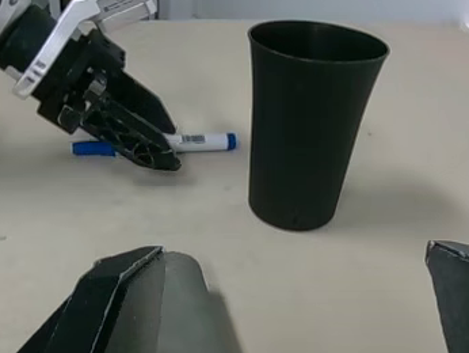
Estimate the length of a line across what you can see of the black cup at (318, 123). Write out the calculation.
Actual size ≈ 12.7 cm
Edges: (318, 23), (318, 227)
Apparent size = 227 − 23 = 204 px
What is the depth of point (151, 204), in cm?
34.9
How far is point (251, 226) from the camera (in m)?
0.340
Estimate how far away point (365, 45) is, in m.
0.318
